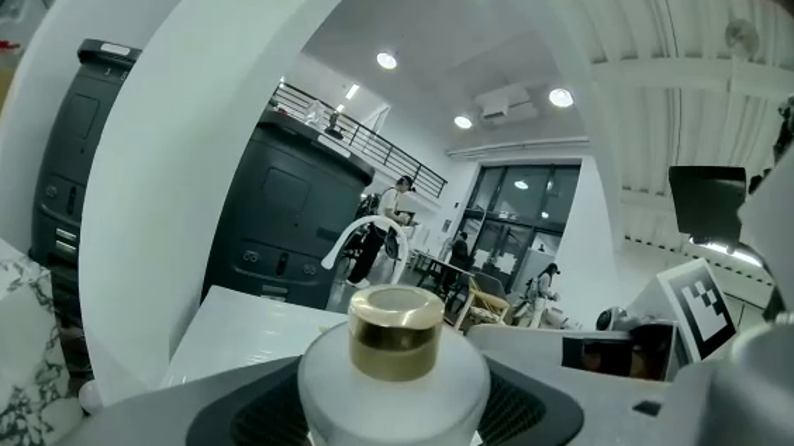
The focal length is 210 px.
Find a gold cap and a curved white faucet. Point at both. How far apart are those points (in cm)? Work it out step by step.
Gold cap: pixel (393, 321), depth ≈ 7.0 cm
Curved white faucet: pixel (331, 260), depth ≈ 51.5 cm
Offset across the image ≈ 15.3 cm
Depth offset = 51.5 - 7.0 = 44.5 cm
Straight-line distance = sqrt(offset across the image^2 + depth offset^2) = sqrt(15.3^2 + 44.5^2) = 47.1 cm
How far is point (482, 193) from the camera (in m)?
6.421
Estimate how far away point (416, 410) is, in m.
0.068
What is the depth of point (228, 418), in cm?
4.7
